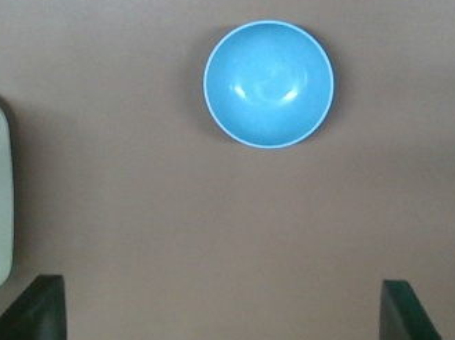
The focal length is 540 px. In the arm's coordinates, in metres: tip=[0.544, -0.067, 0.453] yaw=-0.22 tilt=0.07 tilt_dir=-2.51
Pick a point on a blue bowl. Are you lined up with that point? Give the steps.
Blue bowl: at (267, 72)
Spot straight below the gripper: (265, 107)
Offset right in the picture ≈ 0.003 m
Offset up in the picture ≈ 0.040 m
Picture right, in the arm's axes = (cos(yaw), sin(yaw)) = (cos(-0.22), sin(-0.22)) = (0.976, -0.218)
Picture up, in the arm's axes = (-sin(yaw), cos(yaw)) = (0.218, 0.976)
Move = offset right * picture right + offset up * picture up = 0.003 * (0.976, -0.218) + 0.040 * (0.218, 0.976) = (0.012, 0.038) m
Goal = tip + move = (0.544, -0.067) + (0.012, 0.038) = (0.556, -0.029) m
Distance to move = sqrt(0.012^2 + 0.038^2) = 0.040 m
Lined up (within 0.02 m)? 0.040 >= 0.02, so no
